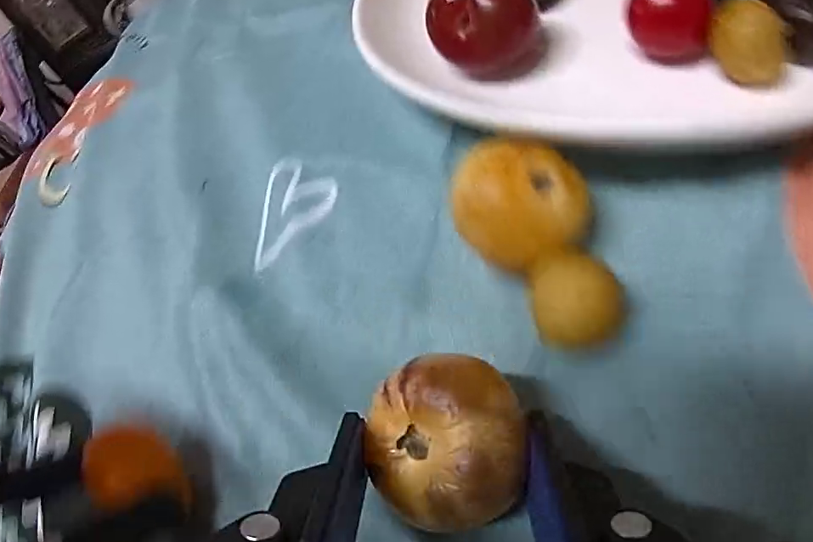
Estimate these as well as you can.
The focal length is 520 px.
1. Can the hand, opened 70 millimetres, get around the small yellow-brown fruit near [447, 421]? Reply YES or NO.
YES
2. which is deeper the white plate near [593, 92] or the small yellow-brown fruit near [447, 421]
white plate
